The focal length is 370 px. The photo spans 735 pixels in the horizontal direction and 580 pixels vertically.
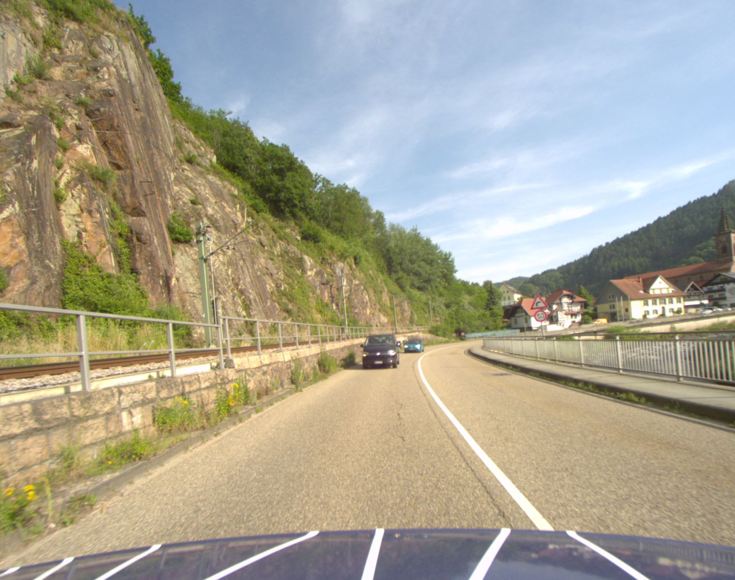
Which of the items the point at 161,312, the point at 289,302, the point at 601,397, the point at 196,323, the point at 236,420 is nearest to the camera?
the point at 236,420

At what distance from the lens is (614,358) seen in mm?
11109

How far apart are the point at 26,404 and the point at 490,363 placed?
18.4m

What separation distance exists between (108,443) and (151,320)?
1695cm

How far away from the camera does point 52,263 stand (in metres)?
16.9

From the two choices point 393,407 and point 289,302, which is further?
point 289,302

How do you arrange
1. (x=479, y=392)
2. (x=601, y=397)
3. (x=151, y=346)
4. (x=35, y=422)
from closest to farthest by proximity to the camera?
(x=35, y=422) → (x=601, y=397) → (x=479, y=392) → (x=151, y=346)

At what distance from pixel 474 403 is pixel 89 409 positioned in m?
7.03

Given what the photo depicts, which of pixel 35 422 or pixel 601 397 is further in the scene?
pixel 601 397

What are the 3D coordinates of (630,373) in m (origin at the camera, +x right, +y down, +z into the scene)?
(7.57, 2.40, 10.18)

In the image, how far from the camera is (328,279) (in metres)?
50.0

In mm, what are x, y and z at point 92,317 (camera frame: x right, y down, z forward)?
(-12452, 1328, 17368)

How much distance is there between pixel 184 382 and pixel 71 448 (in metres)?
3.69

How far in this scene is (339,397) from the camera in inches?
426

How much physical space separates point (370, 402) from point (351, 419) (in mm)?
2096

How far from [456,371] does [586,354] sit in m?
5.06

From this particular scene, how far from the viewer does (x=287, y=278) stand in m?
43.4

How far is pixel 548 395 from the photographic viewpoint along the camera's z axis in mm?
8917

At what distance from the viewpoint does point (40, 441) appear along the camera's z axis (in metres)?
3.89

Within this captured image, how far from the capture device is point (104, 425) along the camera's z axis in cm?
477

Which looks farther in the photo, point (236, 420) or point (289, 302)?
point (289, 302)

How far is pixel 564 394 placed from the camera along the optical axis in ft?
29.3

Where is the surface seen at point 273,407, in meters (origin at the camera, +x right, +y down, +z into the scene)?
(-2.41, 3.04, 9.35)
